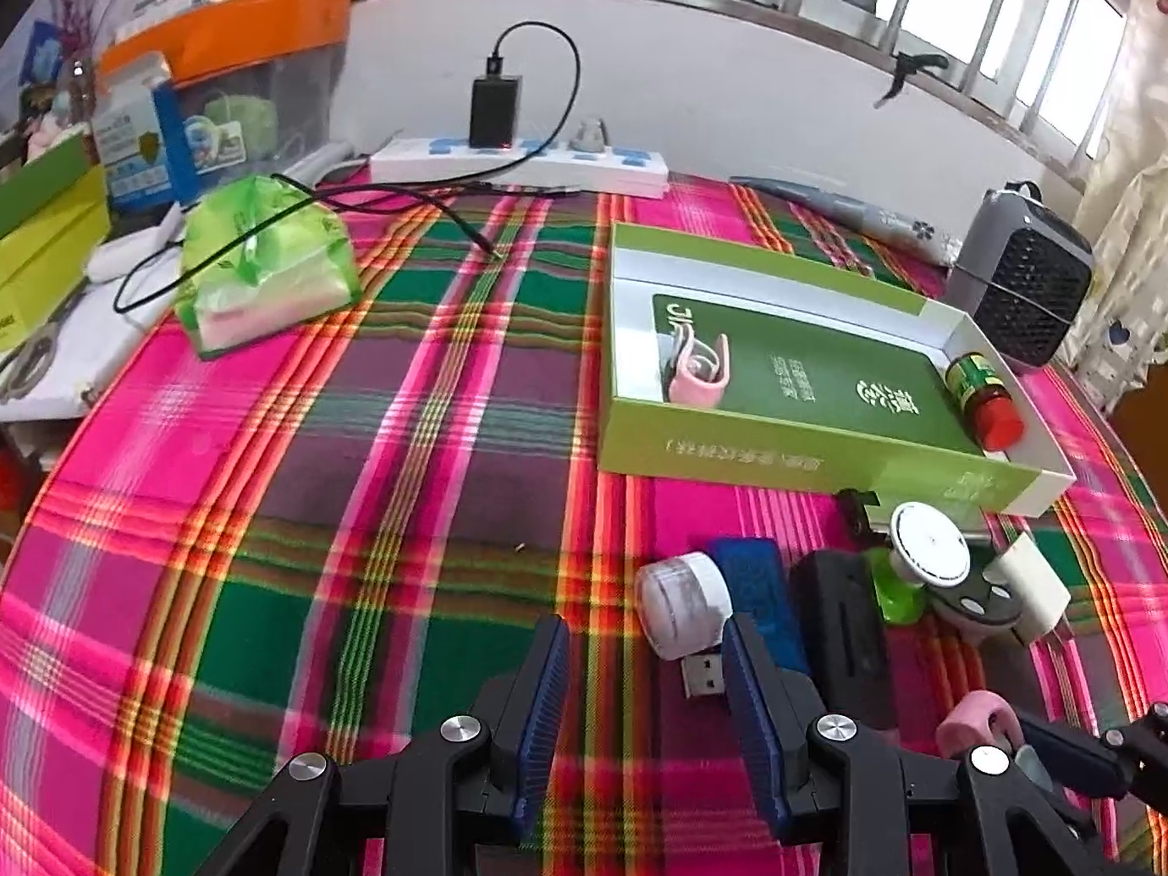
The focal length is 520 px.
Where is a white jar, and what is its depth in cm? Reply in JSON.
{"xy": [682, 605], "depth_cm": 13.1}
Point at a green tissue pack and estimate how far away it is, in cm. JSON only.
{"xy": [267, 267], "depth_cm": 17.5}
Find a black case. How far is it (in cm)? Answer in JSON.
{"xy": [843, 639], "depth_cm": 13.9}
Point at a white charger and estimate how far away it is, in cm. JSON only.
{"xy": [1033, 588], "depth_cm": 16.6}
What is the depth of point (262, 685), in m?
0.11
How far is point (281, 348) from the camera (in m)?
0.20
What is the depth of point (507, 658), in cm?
13.7
